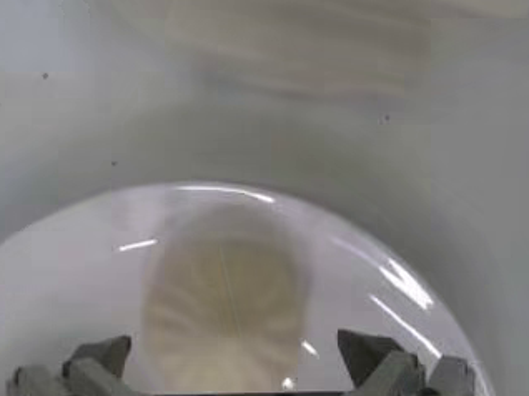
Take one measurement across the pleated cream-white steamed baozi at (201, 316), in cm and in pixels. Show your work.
Actual size ≈ 8.3 cm
Edge pixels: (143, 316), (303, 316)
Apparent size = 303 − 143 = 160 px
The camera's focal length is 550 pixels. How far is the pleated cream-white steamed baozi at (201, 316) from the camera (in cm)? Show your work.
Depth = focal length × actual size / apparent size = 550 × 8.3 / 160 = 28.5 cm
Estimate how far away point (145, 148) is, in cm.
29.9
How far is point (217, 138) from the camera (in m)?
0.303
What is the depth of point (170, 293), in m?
0.279
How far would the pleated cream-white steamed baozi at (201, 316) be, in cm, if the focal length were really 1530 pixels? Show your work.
Depth = focal length × actual size / apparent size = 1530 × 8.3 / 160 = 79.4 cm
